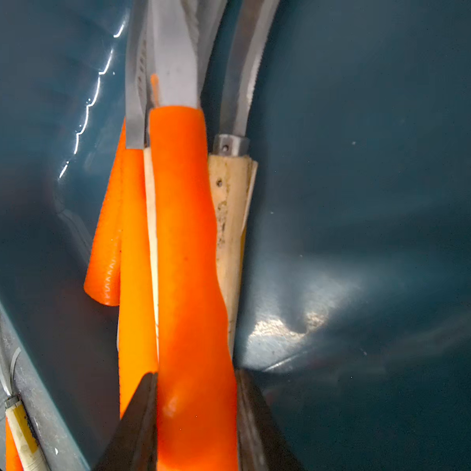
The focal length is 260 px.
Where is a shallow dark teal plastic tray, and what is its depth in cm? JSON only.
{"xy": [408, 326], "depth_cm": 10.9}
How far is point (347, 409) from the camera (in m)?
0.12
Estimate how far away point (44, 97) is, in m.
0.16
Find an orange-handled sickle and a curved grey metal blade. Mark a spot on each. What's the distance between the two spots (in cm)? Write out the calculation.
Orange-handled sickle: pixel (196, 406), depth ≈ 7.1 cm
Curved grey metal blade: pixel (246, 48), depth ≈ 10.7 cm
Difference in the image plane ≈ 11.6 cm
Depth difference = 10.7 - 7.1 = 3.6 cm
Straight-line distance = √(difference in the image plane² + depth difference²) = √(11.6² + 3.6²) = 12.1 cm
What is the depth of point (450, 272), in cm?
9.8
